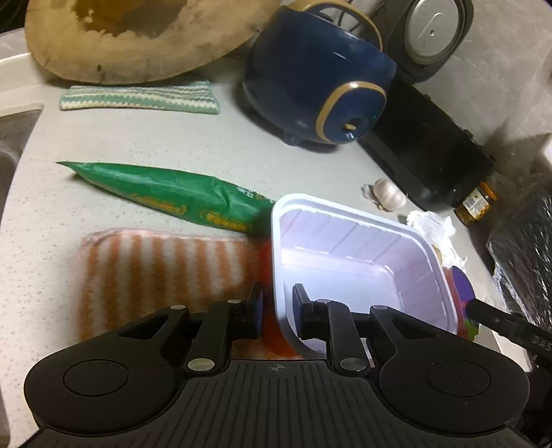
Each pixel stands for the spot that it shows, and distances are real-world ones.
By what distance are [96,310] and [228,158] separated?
22.0 centimetres

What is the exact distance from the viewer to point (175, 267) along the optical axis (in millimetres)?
179

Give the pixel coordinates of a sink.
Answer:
[10, 145]

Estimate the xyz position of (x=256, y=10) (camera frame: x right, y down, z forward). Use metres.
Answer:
(-0.029, -0.334, 0.291)

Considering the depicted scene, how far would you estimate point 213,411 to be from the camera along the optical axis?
4.4 centimetres

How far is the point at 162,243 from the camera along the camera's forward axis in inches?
7.32

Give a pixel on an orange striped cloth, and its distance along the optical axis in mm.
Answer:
(162,269), 174 mm

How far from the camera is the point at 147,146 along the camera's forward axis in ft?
0.828

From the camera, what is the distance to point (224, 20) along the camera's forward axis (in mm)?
287

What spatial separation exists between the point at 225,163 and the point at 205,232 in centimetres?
10.6

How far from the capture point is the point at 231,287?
0.190 meters

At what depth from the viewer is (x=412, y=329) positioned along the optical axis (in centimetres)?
7.7

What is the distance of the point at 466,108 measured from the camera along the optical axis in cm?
53.2

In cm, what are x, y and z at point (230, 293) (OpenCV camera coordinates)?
(-3.3, 4.8, 18.6)

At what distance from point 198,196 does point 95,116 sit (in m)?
0.210

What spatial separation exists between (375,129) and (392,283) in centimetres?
35.3

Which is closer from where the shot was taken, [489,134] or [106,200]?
[106,200]

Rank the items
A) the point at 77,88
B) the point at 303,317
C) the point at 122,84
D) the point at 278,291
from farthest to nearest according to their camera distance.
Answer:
1. the point at 122,84
2. the point at 77,88
3. the point at 278,291
4. the point at 303,317

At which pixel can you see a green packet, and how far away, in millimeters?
[179, 193], 192 millimeters
